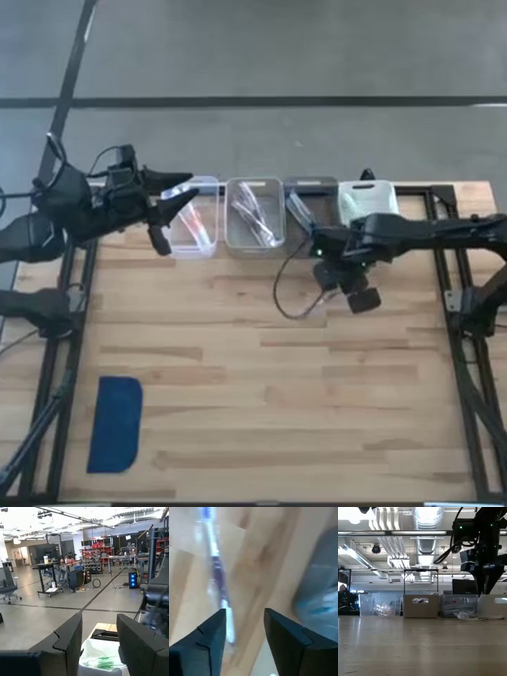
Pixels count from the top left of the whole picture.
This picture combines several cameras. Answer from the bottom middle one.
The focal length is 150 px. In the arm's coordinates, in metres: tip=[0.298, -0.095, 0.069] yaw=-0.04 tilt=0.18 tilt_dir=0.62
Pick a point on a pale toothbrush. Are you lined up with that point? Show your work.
Pale toothbrush: pixel (216, 568)
Spot straight below the gripper: (233, 589)
Gap right in the image: about -0.020 m
Gap up in the image: about 0.026 m
Image right, in the arm's axes = (cos(yaw), sin(yaw)) = (cos(-0.04), sin(-0.04)) = (0.999, -0.040)
Image up, in the arm's axes = (-sin(yaw), cos(yaw)) = (0.040, 0.999)
Move = gap right * image right + gap up * image up = -0.020 * (0.999, -0.040) + 0.026 * (0.040, 0.999) = (-0.019, 0.027) m
New position = tip + move = (0.298, -0.095) + (-0.019, 0.027) = (0.279, -0.068) m
Distance to move = sqrt((-0.019)^2 + 0.027^2) = 0.033 m
Lined up (within 0.02 m)? 0.033 >= 0.02, so no
